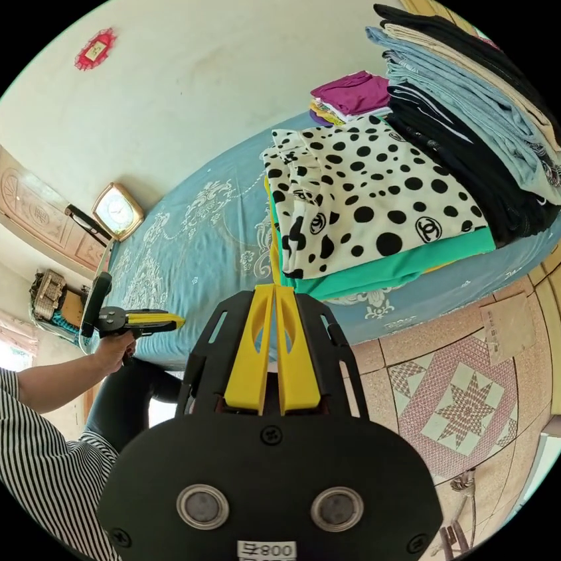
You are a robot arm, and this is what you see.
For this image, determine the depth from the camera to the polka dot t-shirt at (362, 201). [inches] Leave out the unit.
10
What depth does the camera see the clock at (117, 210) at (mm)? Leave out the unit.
1052
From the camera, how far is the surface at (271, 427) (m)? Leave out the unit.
0.04
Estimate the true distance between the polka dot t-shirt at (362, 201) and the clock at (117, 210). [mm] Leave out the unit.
1657
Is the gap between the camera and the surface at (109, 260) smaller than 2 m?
Yes.
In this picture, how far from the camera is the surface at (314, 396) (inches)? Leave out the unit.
2
